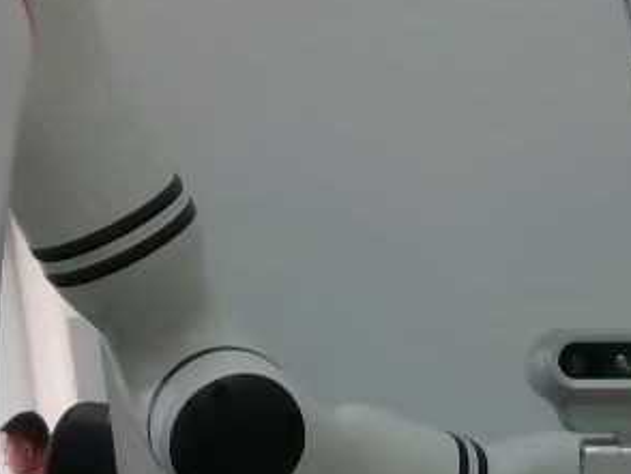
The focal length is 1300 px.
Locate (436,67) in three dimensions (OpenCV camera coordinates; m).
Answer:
(0.094, -0.133, 1.013)

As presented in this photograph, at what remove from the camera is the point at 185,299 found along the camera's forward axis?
24.45 inches

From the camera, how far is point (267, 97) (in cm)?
101.9

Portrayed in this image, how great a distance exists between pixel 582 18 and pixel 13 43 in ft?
2.127

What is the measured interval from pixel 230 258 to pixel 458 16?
0.853 feet

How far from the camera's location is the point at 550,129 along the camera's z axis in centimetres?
100.0

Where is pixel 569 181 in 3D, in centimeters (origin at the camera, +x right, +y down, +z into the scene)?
(19.7, -4.3, 99.3)

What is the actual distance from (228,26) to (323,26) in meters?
0.073

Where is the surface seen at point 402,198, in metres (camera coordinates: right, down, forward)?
(0.067, -0.030, 1.000)

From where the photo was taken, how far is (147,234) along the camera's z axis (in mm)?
599

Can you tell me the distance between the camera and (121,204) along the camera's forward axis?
590mm

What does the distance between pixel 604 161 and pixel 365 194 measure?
18.7cm

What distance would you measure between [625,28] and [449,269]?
0.238m

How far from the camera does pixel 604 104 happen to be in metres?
1.000

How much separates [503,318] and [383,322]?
0.092m

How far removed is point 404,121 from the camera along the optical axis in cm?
100.9

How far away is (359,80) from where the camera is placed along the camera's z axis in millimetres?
1016

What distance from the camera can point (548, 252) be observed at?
3.237 feet
